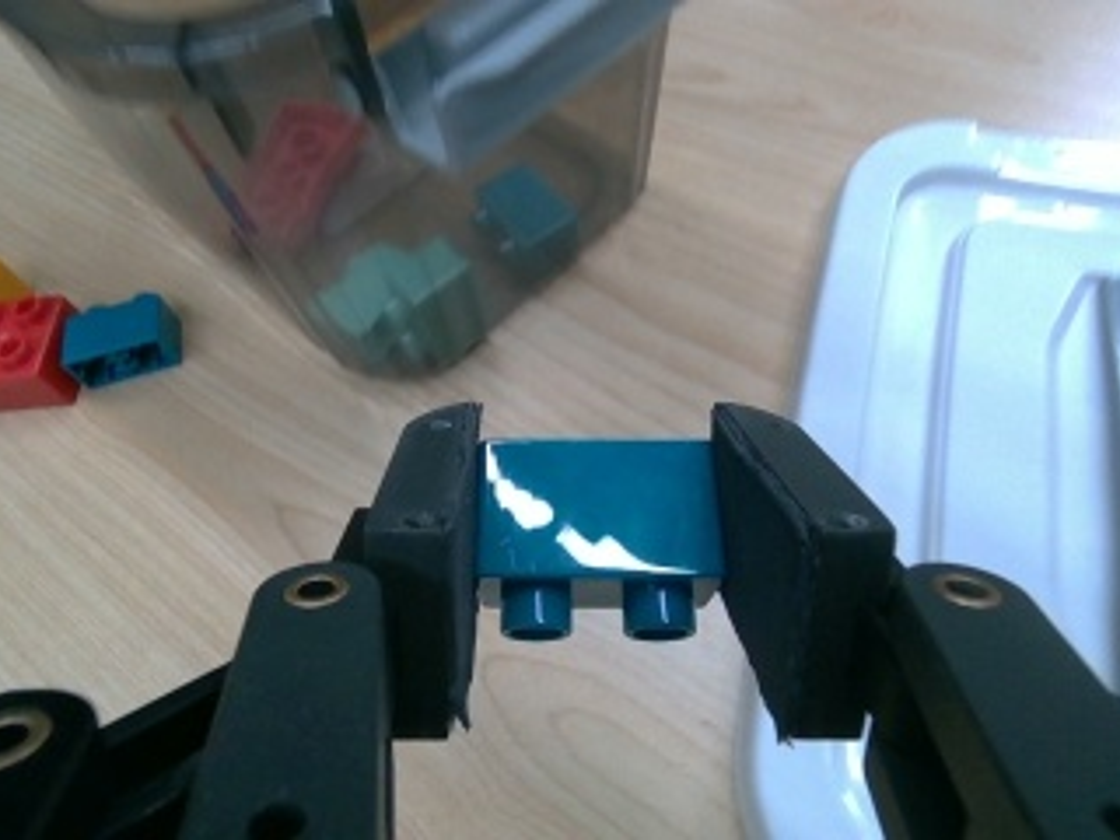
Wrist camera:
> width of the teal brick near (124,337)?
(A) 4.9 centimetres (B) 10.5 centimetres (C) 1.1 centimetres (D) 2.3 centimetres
D
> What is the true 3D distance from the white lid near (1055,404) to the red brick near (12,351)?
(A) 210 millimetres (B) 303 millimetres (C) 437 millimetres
B
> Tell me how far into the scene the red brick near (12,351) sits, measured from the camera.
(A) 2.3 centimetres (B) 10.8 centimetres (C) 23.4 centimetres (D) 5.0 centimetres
C
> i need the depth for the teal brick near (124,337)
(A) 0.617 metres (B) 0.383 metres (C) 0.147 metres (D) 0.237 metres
D
